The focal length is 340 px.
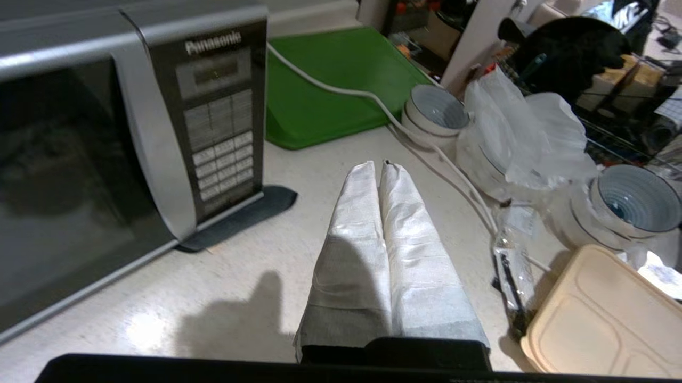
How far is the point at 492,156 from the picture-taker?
0.53 metres

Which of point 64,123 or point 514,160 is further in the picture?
point 514,160

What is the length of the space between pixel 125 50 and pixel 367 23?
735 millimetres

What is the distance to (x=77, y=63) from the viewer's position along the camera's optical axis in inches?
7.82

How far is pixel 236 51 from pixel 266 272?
0.902ft

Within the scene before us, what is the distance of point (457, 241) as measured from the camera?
20.91 inches

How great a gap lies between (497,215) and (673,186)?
9.42 inches

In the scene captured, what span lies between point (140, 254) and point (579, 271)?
1.838ft

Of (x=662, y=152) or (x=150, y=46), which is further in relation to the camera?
(x=662, y=152)

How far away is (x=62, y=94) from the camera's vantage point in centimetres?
20.2

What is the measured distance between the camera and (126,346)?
355 millimetres

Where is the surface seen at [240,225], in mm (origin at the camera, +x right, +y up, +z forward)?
(-131, -45, 442)

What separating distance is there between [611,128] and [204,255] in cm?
106.3

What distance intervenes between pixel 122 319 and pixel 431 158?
521 mm

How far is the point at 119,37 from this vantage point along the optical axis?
208 millimetres

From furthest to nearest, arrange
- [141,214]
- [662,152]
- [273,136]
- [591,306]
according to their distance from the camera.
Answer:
[662,152] > [273,136] > [591,306] > [141,214]

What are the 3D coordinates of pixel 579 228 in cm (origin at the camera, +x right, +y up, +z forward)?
(36.2, -5.7, 51.1)

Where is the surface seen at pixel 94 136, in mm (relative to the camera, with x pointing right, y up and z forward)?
(-171, 38, 233)

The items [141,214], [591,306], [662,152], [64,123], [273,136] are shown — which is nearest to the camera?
[64,123]

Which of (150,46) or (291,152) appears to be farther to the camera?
(291,152)

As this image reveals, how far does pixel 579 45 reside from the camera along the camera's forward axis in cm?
94.8

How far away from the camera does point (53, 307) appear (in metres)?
0.31

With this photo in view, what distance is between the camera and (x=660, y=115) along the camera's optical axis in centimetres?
81.7
